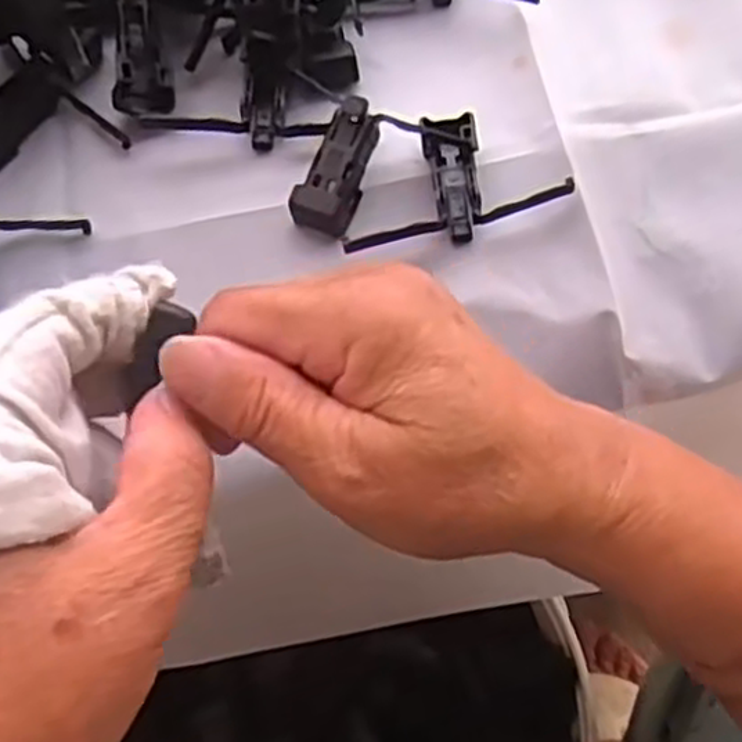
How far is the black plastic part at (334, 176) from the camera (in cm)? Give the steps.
Endpoints: (366, 100), (302, 227)
Actual size ≈ 5.2 cm
Apparent size = √((366 − 302)² + (227 − 100)²) = 142 px
Focal length ≈ 930 px
Distance = focal length × actual size ÷ apparent size = 930 × 5.2 ÷ 142 = 34.1 cm
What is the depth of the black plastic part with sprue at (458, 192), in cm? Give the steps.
Endpoints: (342, 247), (573, 180)
Actual size ≈ 8.8 cm
Apparent size = √((573 − 342)² + (247 − 180)²) = 241 px
Distance = focal length × actual size ÷ apparent size = 930 × 8.8 ÷ 241 = 34.0 cm
